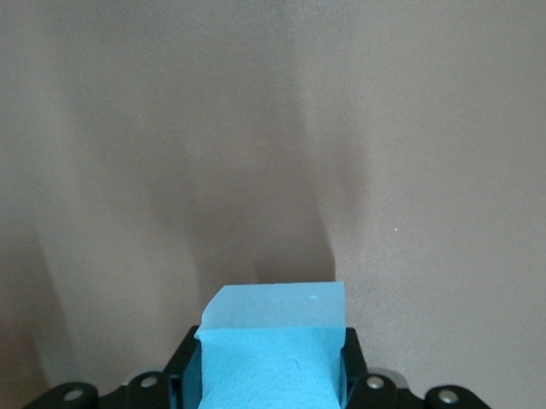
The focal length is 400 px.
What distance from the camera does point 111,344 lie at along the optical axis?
222mm

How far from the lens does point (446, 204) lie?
7.72 inches

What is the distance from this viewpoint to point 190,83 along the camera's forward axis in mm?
194

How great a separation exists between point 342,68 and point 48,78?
0.142m

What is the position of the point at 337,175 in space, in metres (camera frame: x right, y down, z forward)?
(0.032, -0.014, 0.197)

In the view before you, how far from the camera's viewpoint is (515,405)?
0.213 meters

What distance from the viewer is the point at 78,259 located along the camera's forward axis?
21.4 cm

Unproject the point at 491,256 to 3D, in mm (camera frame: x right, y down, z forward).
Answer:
(114, 27, 199)

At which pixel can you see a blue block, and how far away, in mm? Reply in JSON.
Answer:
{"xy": [274, 370], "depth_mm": 140}

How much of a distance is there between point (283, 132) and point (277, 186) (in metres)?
0.027

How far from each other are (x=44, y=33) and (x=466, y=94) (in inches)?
8.02

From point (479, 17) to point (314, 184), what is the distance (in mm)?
109

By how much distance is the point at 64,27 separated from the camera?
0.193 meters

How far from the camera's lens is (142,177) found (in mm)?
204

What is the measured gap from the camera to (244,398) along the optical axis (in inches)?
5.57
